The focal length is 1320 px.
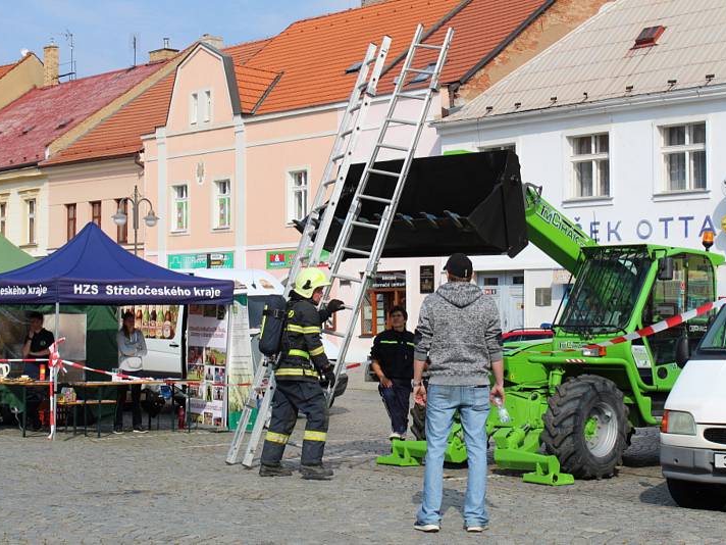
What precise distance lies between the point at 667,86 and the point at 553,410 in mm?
17893

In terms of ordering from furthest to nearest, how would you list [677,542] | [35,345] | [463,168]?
[35,345], [463,168], [677,542]

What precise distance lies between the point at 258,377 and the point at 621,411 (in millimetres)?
3614

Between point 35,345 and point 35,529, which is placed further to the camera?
point 35,345

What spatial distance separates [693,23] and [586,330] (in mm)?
18974

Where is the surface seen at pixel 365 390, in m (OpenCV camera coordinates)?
(0.06, 2.64, 29.63)

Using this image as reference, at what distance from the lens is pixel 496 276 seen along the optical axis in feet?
107

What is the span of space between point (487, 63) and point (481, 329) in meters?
25.3

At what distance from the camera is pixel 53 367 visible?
17298mm

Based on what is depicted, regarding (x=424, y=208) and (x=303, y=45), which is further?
(x=303, y=45)

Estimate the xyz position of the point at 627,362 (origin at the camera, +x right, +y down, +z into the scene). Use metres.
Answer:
(2.69, 0.92, 13.40)

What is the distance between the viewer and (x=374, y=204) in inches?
558

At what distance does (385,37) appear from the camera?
14.9 metres

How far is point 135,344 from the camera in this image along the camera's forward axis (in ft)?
63.0

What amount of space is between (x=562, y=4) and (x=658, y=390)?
78.6 ft

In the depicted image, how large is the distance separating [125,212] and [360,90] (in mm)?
31543

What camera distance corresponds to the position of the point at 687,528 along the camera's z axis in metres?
9.68

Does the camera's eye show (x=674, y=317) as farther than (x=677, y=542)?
Yes

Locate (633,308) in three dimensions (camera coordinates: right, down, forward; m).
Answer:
(2.83, 0.38, 13.79)

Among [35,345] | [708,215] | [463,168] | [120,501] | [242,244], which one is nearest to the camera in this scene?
[120,501]

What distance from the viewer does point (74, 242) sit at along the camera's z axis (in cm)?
1820

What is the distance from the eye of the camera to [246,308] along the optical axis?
61.9 ft

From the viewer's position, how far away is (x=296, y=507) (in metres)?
10.7
